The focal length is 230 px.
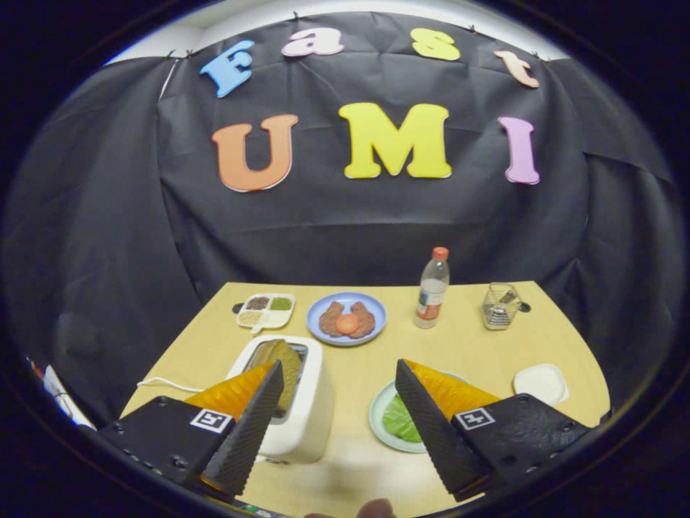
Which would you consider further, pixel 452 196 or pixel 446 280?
pixel 452 196

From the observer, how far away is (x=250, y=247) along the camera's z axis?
82.7 cm

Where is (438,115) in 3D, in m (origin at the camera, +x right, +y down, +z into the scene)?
(0.324, -0.567, 0.595)

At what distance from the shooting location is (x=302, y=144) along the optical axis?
2.260ft

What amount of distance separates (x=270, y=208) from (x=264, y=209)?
25mm

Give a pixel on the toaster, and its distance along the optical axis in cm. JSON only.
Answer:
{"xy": [306, 417], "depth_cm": 19.2}

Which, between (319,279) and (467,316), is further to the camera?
(319,279)

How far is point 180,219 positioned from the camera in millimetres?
746

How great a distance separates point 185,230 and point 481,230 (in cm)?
116.6

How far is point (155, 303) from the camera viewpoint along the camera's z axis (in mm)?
666

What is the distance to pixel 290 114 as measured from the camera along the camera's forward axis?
634 mm

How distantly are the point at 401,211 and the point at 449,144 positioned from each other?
337mm

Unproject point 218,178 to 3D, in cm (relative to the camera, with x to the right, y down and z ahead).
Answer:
(-46.8, -34.4, 71.7)

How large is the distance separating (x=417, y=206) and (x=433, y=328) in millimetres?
465

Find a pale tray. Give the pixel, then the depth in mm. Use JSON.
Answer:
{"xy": [379, 416], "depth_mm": 310}

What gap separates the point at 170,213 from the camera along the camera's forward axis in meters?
0.716

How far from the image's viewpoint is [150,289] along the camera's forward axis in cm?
64.9

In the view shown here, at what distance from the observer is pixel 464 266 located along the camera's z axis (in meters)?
0.835

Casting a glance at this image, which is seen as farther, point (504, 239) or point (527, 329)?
point (504, 239)
